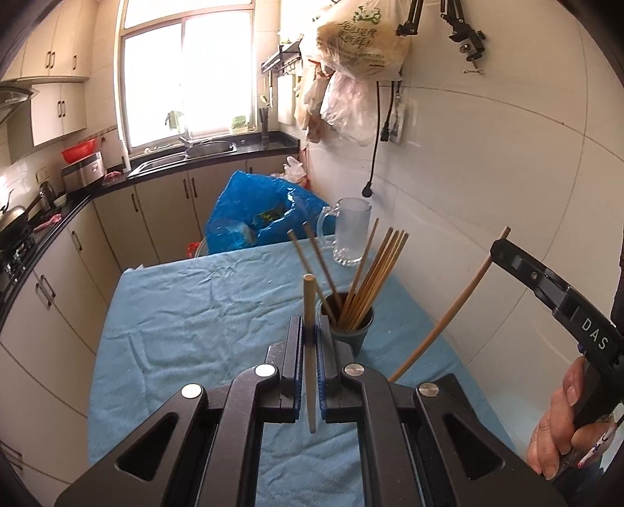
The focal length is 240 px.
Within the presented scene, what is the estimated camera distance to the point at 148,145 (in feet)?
4.929

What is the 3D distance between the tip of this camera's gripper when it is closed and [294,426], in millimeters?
259

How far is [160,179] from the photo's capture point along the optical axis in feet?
3.920

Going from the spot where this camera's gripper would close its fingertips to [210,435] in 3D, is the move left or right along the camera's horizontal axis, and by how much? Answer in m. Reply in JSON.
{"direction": "left", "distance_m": 0.032}

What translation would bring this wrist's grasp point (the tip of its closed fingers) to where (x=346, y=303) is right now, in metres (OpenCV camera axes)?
(0.058, 0.032, 0.233)

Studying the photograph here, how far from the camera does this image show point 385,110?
564 mm

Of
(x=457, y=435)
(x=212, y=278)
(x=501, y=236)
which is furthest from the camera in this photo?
(x=212, y=278)

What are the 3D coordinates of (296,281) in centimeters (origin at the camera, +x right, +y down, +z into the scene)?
(-2.8, 4.6, 53.8)

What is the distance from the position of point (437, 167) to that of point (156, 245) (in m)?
1.673

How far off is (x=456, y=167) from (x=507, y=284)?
0.876ft

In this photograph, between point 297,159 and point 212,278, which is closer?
point 212,278

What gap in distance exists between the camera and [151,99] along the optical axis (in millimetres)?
1293

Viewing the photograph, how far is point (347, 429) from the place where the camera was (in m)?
0.283

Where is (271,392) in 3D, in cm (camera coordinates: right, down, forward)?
(-1.3, 4.5, 7.2)

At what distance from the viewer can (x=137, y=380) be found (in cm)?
30.6

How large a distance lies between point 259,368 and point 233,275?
495 mm

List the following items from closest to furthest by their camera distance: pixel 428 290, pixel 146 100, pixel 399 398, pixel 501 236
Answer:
pixel 399 398, pixel 501 236, pixel 428 290, pixel 146 100

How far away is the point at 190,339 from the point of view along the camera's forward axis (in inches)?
15.59

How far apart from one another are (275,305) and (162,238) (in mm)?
1356

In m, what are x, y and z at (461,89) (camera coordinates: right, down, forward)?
(0.314, -0.355, 0.322)

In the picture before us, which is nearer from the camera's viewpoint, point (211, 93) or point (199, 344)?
point (199, 344)

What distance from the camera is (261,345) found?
1.314 feet

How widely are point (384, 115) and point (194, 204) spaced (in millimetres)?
1243

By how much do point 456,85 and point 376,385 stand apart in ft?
1.850

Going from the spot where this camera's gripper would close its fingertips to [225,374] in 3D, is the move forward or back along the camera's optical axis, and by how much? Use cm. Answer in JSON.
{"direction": "forward", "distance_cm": 21.6}

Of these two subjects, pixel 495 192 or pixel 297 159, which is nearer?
pixel 495 192

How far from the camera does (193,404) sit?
2.29 inches
